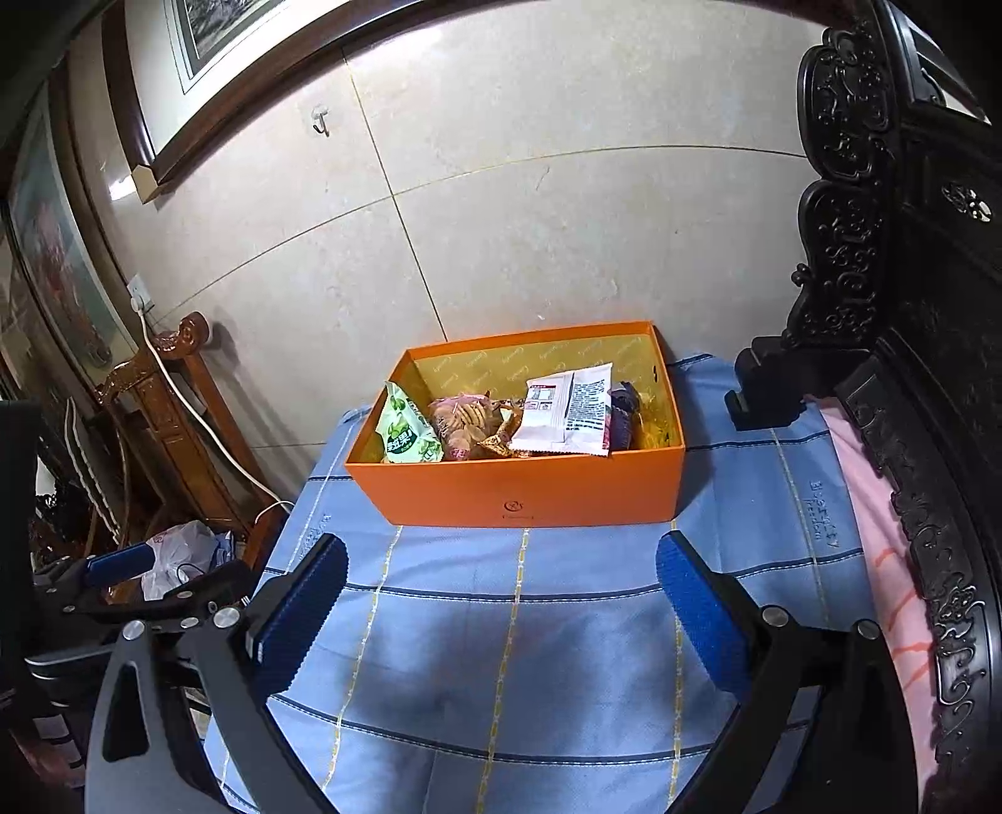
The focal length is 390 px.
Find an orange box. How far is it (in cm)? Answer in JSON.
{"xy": [634, 484], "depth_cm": 33.0}
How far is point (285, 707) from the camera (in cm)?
29.3
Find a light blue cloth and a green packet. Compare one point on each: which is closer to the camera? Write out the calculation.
Light blue cloth: pixel (610, 707), depth ≈ 25.2 cm
Green packet: pixel (408, 436), depth ≈ 38.9 cm
Depths: 25.2 < 38.9
Closer: light blue cloth
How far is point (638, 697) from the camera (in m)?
0.252
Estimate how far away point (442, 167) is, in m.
0.352
